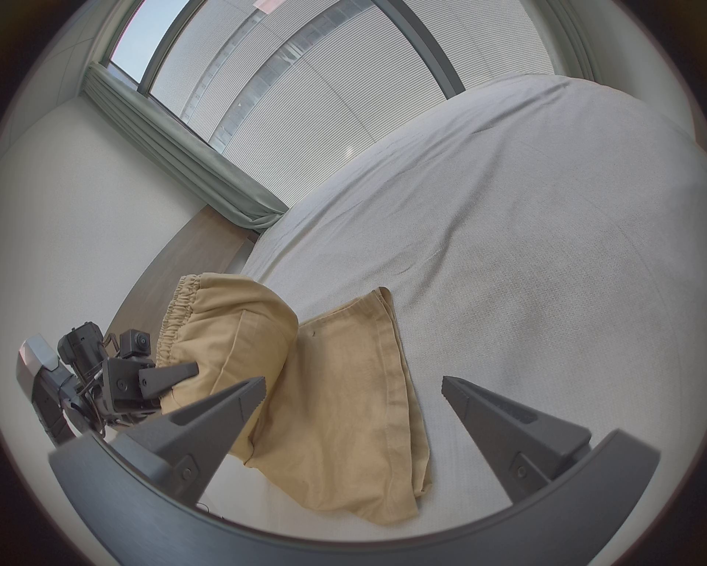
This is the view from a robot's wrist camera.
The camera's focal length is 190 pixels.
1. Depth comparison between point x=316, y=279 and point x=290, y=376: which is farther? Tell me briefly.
Point x=316, y=279.
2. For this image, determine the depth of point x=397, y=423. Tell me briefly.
About 0.152 m.
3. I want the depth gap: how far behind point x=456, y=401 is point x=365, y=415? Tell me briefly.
Roughly 0.103 m farther from the camera.
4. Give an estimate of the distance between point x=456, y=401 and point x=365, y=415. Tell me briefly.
About 0.138 m apart.
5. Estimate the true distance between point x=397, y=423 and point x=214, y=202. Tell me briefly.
Estimated: 1.516 m.
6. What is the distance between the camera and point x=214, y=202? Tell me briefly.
About 1.069 m from the camera.
